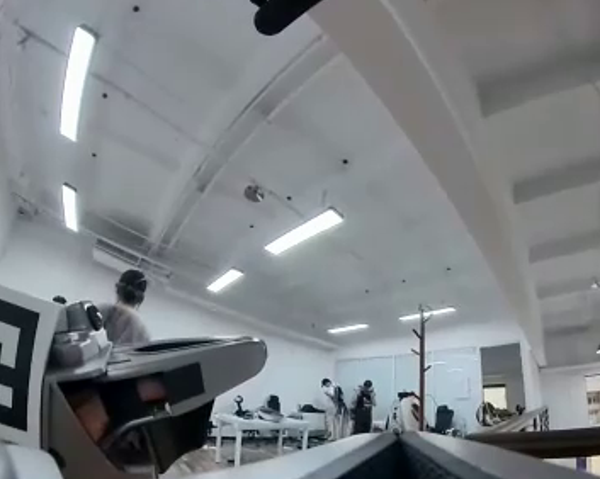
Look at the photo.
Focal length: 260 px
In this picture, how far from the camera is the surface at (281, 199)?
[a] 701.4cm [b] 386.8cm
[b] 386.8cm
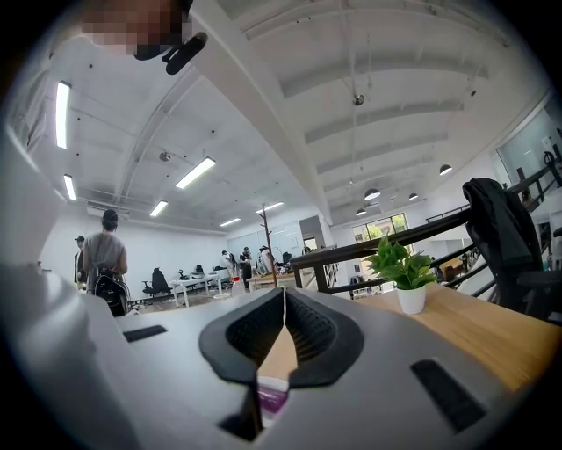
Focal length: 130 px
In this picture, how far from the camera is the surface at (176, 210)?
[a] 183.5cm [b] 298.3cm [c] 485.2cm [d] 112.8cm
[c] 485.2cm
